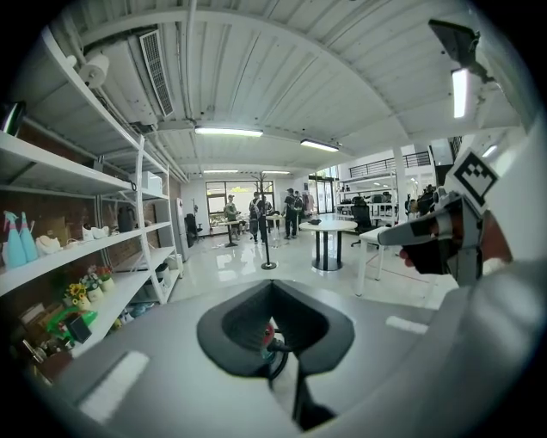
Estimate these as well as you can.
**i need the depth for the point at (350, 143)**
Roughly 331.3 cm

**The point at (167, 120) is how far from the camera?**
Roughly 165.8 cm

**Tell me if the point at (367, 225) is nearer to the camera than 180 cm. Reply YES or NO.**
NO

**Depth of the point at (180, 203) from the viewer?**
Roughly 272.4 cm

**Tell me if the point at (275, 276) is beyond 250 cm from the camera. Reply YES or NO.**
NO

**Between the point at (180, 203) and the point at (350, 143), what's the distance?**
Roughly 498.6 cm

